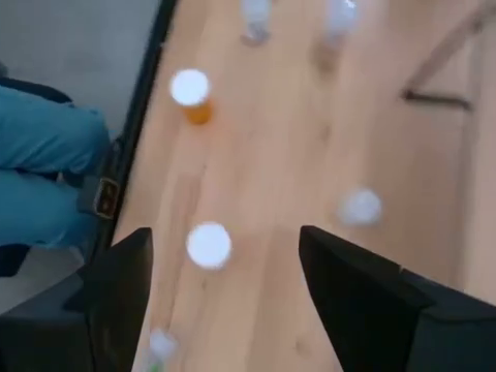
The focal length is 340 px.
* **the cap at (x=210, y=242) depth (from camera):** 0.341 meters
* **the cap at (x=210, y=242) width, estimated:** 0.044 meters
